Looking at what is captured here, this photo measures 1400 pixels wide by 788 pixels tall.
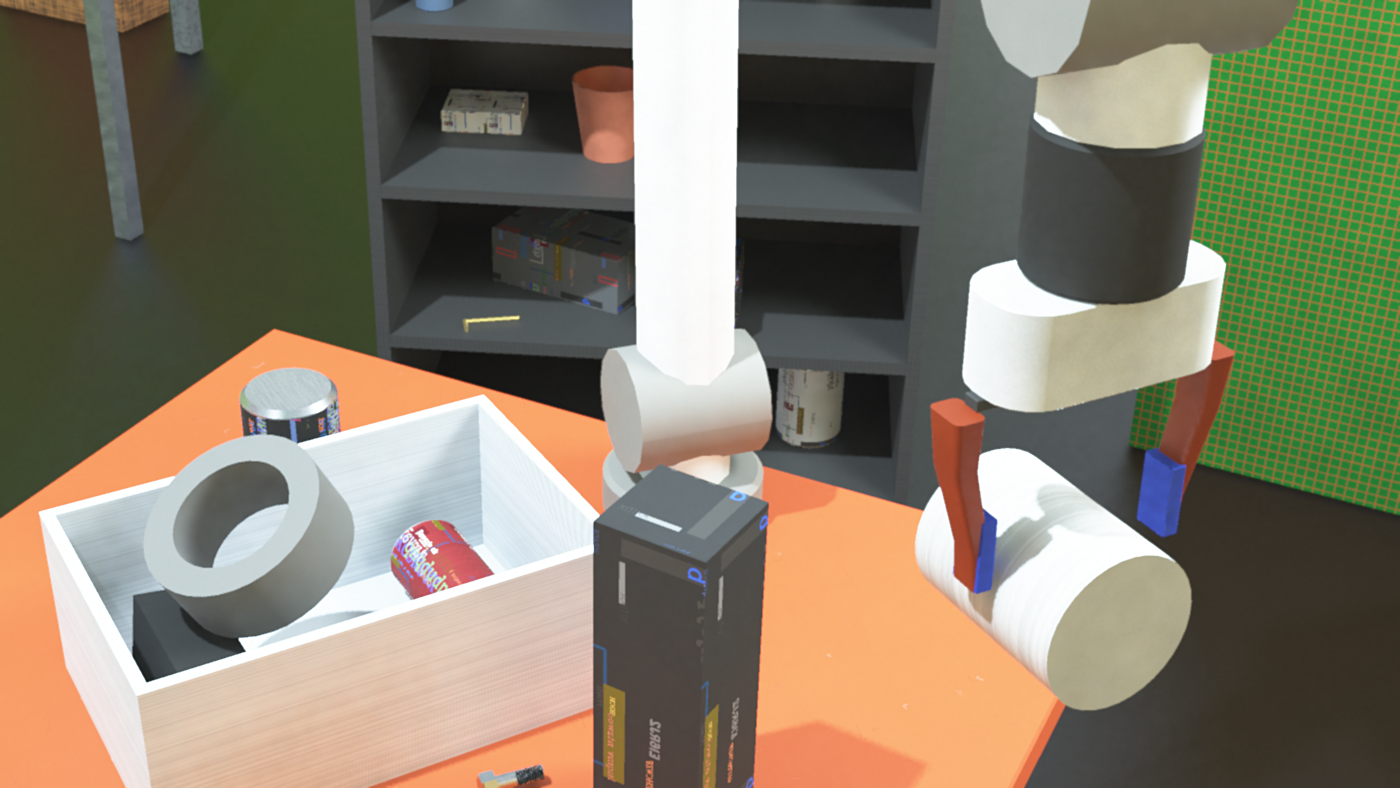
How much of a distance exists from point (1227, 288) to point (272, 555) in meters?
1.713

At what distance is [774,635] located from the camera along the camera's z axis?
1301 mm

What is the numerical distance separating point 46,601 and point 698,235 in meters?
0.505

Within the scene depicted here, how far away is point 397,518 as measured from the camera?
132.8 centimetres

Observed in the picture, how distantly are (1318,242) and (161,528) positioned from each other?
5.649ft

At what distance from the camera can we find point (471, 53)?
7.499 ft

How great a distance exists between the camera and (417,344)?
2.154 metres

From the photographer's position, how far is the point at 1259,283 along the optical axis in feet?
8.245

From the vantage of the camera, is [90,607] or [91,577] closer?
[90,607]

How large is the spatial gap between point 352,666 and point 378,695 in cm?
3.1

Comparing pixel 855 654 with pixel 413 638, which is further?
pixel 855 654

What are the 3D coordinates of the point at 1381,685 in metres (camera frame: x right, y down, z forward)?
(0.796, 0.340, 2.267)

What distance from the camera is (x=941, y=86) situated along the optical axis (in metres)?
1.962

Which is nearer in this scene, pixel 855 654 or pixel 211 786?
pixel 211 786

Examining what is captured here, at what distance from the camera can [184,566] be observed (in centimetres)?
113.5

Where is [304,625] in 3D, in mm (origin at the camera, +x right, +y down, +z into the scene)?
(-263, 154, 1292)

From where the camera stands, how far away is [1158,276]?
31.57 inches

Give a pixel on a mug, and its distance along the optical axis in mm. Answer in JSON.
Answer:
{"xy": [1063, 584], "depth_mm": 846}
